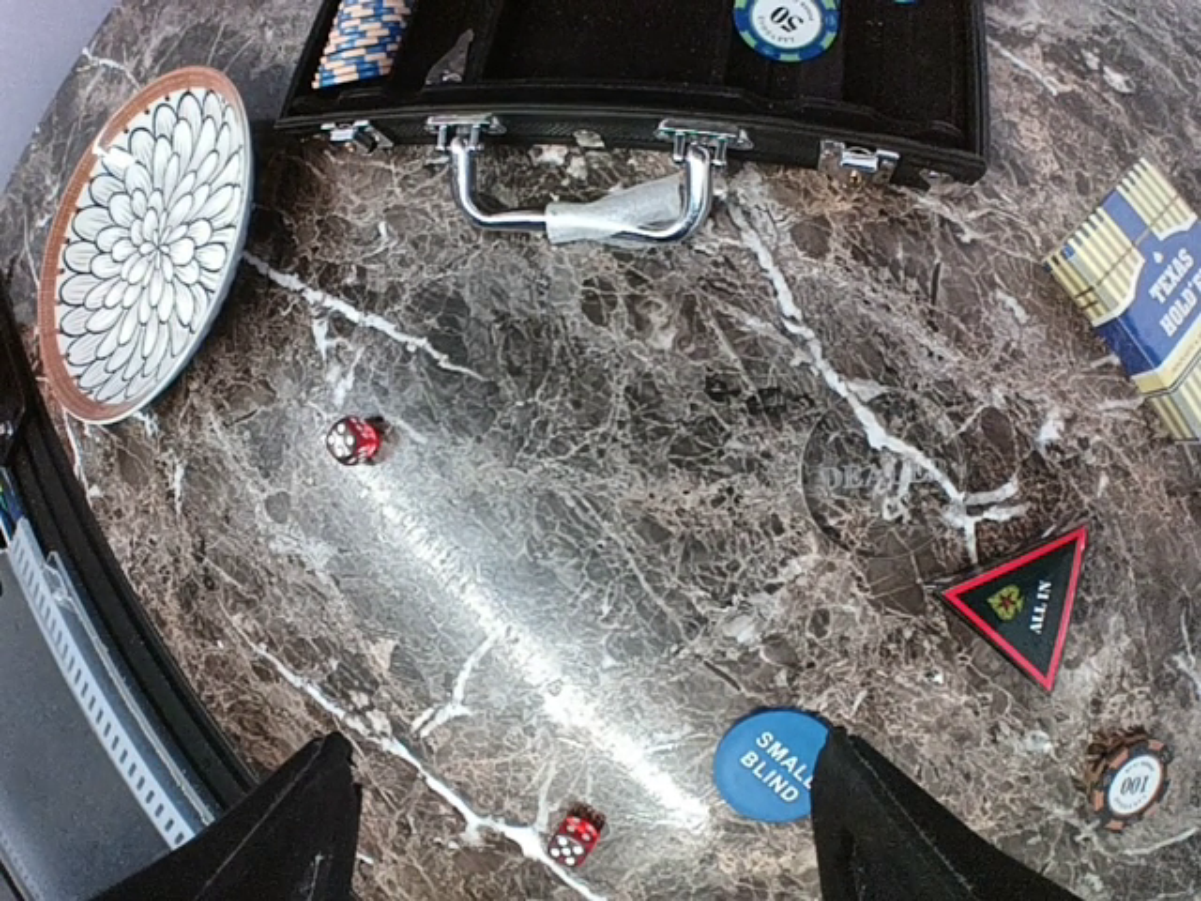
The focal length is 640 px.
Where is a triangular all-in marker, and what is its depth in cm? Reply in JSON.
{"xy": [1023, 601], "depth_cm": 18.5}
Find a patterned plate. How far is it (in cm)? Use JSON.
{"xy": [141, 235], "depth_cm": 30.7}
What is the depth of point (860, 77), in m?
0.200
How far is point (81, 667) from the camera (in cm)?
32.7
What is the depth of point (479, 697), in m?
0.249
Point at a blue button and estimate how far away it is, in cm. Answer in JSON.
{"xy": [770, 766], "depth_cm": 21.4}
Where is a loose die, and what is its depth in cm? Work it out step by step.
Position in the image: (353, 440)
Opposite edges: (354, 417), (354, 464)
Span in pixels = 464 - 417 = 47 px
Actual span ~ 1.9 cm
Distance = focal length * actual span / span in pixels = 640 * 1.9 / 47 = 25.9 cm
